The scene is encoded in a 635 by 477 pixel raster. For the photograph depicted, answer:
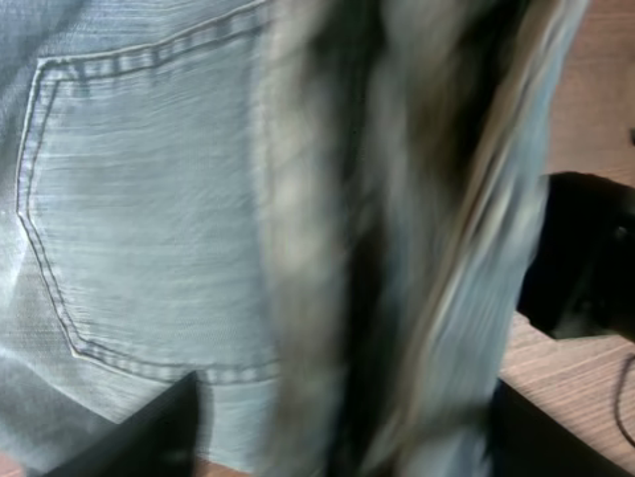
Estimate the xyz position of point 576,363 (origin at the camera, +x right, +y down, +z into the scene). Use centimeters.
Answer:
(21.0, 10.2, 33.4)

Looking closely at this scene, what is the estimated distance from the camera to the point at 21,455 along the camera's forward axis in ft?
0.750

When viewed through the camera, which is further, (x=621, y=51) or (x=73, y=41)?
(x=621, y=51)

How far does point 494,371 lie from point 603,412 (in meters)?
0.371

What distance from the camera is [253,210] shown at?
8.48 inches

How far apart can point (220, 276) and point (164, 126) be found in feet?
0.248

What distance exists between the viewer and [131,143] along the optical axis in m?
0.198

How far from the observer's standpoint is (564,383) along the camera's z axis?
1.099 feet

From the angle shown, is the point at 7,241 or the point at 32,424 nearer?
the point at 7,241

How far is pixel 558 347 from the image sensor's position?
0.325m

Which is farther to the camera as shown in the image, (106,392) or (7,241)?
(106,392)

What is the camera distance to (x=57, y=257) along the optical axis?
0.656 ft

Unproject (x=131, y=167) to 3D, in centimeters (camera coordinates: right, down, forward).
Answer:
(-8.4, -3.2, 20.0)

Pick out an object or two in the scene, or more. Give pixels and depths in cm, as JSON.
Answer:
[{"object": "stitched back pocket", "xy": [147, 199], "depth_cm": 20.5}]

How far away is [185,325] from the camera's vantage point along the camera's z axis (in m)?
0.220

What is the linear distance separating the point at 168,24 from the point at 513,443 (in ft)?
0.661

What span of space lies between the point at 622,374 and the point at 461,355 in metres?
0.374

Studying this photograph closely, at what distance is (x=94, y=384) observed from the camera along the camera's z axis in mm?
214
